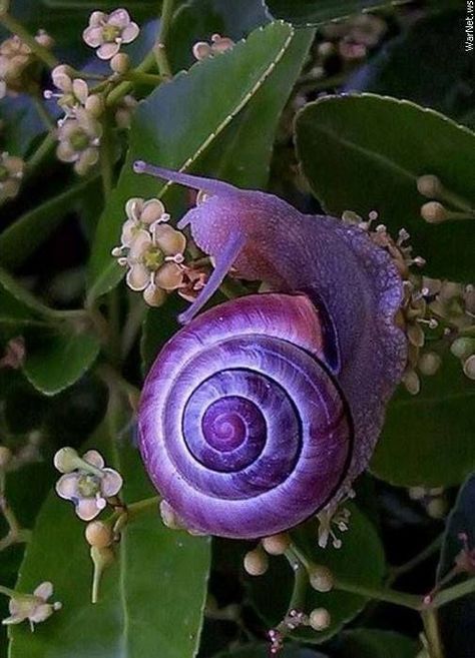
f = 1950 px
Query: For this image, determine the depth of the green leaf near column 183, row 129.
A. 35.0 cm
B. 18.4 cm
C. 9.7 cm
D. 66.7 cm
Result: B
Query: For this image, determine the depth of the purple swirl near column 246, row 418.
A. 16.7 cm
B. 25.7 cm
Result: A
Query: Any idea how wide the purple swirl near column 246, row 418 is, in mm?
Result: 18 mm.
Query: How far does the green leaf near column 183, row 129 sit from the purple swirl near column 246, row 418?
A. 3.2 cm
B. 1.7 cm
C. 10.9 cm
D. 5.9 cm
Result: A
